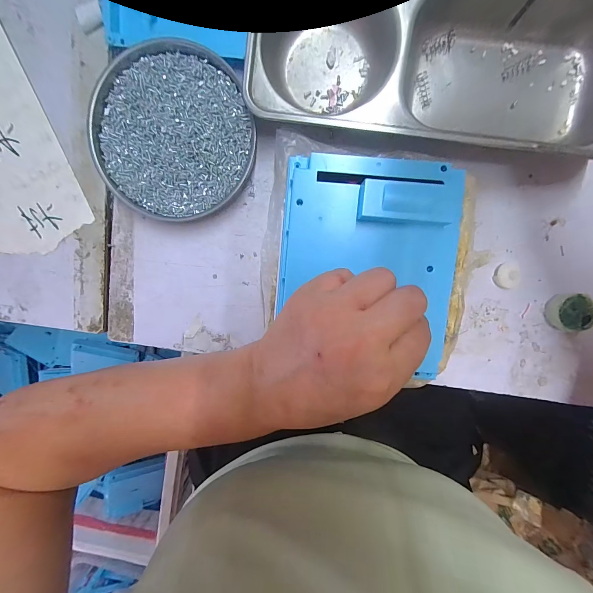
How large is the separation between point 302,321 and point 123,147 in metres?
0.225

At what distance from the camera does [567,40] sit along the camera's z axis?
8.91 inches

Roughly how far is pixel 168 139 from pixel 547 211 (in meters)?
0.333

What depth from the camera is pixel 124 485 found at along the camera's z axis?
68.0 cm

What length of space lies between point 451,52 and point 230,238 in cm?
23.9

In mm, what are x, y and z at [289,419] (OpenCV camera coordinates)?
(-4, 73, 173)

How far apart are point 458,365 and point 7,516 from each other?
0.342m

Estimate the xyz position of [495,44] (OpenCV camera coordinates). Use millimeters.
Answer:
(160, -203, 236)

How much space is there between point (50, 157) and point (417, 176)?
0.312m

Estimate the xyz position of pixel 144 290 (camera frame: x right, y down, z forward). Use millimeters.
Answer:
(-148, -6, 285)

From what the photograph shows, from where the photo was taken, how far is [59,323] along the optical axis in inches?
11.36

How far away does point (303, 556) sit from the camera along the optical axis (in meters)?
0.169

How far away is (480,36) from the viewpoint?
237 mm

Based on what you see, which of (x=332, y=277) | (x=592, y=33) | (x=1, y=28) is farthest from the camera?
(x=1, y=28)

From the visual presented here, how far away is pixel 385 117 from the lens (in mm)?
218

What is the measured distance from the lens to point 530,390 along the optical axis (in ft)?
0.894

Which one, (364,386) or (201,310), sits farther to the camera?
(201,310)

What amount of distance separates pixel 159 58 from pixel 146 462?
0.803 meters

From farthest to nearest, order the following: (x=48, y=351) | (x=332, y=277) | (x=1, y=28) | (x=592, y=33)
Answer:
1. (x=48, y=351)
2. (x=1, y=28)
3. (x=592, y=33)
4. (x=332, y=277)

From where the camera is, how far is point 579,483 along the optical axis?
72.7 centimetres

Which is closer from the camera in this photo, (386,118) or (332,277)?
(332,277)

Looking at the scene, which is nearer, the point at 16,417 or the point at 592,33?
the point at 16,417

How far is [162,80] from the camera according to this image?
0.241m
